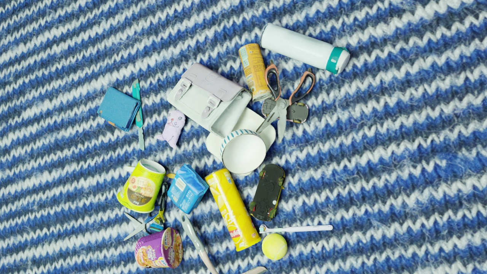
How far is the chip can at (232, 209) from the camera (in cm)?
93.0
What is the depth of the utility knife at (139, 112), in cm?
106.7
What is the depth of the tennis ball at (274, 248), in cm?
89.1
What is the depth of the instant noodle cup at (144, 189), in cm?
98.9
